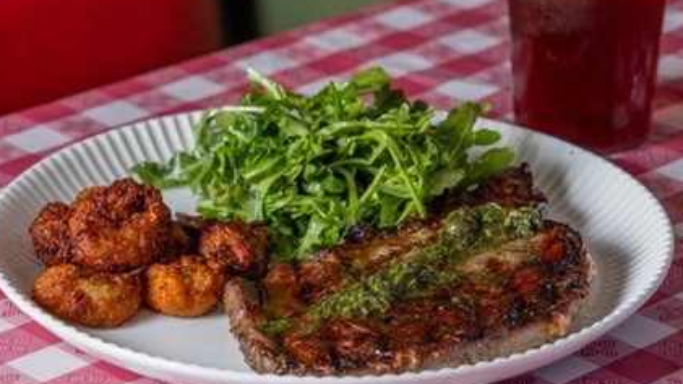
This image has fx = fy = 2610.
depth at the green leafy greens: 110.8 centimetres
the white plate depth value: 100.8 centimetres
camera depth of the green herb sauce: 102.6 centimetres
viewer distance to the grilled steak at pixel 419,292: 100.3 centimetres
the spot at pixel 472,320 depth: 97.9 centimetres
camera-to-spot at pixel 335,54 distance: 132.6 centimetres
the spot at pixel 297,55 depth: 132.3 centimetres
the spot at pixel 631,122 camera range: 120.3 centimetres
